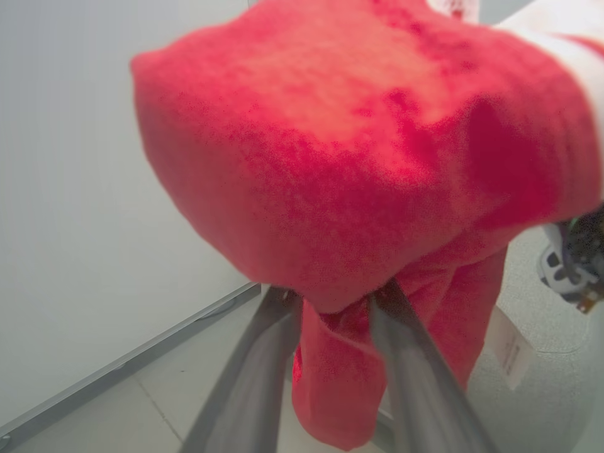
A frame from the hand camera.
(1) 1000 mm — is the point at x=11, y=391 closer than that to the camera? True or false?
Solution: True
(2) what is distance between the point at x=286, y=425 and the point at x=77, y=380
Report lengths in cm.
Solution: 42.6 cm
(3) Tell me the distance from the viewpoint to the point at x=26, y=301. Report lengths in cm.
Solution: 55.0 cm
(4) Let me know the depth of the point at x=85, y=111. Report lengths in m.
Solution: 0.527 m
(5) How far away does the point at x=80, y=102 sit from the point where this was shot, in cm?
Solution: 51.8 cm
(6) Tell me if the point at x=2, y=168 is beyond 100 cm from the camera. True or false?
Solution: False
